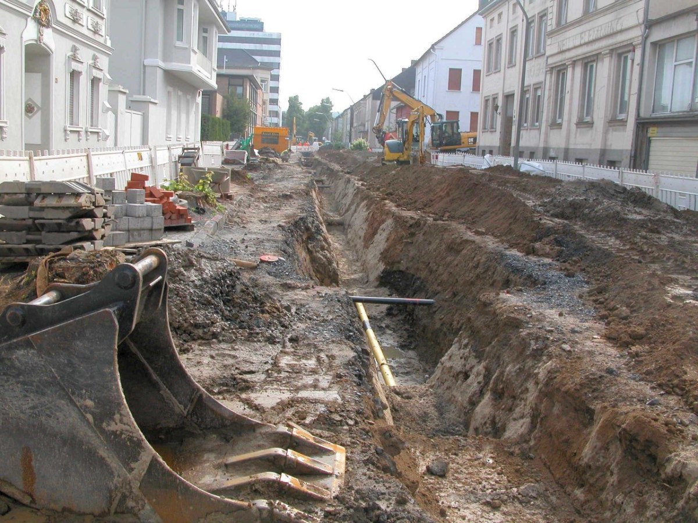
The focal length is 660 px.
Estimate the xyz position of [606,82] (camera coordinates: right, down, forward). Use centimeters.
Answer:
(895, -622, 2297)

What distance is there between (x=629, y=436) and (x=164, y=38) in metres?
24.4

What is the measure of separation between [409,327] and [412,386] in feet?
11.6

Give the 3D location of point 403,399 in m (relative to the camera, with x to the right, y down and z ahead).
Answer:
(0.67, 1.70, 8.12)

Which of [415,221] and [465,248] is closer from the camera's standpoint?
[465,248]

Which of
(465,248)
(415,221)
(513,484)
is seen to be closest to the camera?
(513,484)

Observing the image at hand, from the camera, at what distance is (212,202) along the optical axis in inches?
606

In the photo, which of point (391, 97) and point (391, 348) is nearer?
point (391, 348)

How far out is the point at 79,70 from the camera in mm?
17516

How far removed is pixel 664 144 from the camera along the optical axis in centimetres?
1950

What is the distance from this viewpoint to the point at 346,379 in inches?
234

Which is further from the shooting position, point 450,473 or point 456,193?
point 456,193

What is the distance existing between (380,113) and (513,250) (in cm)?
2365

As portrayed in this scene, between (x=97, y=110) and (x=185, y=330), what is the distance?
48.2 ft

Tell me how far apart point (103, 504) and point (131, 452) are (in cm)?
29

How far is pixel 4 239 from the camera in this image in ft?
24.5

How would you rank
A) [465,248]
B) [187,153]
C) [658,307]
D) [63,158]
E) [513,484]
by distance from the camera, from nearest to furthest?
[513,484]
[658,307]
[63,158]
[465,248]
[187,153]

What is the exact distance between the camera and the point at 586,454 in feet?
16.8

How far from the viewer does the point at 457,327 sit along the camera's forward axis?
1002cm

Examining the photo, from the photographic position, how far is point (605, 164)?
902 inches

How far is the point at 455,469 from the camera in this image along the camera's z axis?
18.5ft

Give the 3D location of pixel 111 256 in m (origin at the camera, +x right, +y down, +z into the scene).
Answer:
(-2.32, -0.05, 6.46)

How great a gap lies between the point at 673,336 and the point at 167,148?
1513cm
